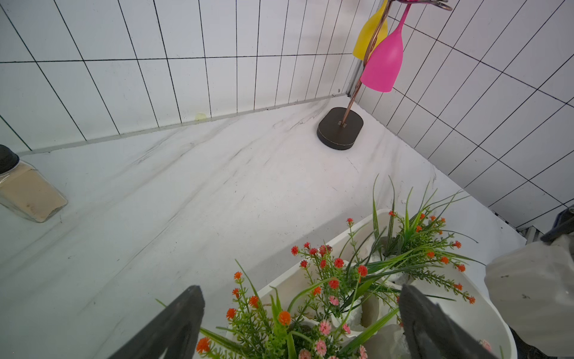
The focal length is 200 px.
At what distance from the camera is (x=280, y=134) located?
0.558 m

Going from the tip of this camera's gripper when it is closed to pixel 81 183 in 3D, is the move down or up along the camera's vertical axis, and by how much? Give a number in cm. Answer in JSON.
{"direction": "up", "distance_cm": 4.5}

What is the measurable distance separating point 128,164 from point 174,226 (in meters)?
0.166

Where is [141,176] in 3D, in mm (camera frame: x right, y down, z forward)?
(-292, -6, 378)

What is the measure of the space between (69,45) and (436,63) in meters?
0.861

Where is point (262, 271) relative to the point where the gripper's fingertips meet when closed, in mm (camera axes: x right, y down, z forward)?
(-55, 87, 229)

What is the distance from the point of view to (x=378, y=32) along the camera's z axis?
0.470 m

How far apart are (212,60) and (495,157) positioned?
0.800m

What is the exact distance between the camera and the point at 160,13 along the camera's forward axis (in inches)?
14.65

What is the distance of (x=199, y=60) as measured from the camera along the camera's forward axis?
46.0 cm

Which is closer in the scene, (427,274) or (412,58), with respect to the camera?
(427,274)

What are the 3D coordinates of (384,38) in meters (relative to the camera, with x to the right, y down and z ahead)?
(0.221, -0.337, 0.510)

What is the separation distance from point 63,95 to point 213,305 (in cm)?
44.5

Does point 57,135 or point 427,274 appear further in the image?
point 57,135

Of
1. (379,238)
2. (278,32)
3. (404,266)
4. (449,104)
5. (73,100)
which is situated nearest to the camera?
(404,266)

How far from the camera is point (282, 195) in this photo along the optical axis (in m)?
0.428

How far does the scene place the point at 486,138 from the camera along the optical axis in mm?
577

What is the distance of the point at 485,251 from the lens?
0.465 m

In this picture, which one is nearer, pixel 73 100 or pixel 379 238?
pixel 379 238

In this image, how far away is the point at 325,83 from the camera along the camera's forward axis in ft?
2.492

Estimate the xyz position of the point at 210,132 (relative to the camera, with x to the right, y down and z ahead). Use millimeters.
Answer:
(-213, -111, 496)

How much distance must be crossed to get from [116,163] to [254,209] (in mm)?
276

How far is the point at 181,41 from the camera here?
419mm

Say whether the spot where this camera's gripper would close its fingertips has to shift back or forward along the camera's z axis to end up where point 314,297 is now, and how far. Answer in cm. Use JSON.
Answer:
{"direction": "forward", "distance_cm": 9.6}

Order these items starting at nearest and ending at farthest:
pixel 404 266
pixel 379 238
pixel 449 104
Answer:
pixel 404 266 < pixel 379 238 < pixel 449 104

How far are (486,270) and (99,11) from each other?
0.858 metres

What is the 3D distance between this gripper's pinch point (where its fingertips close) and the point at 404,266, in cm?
21.3
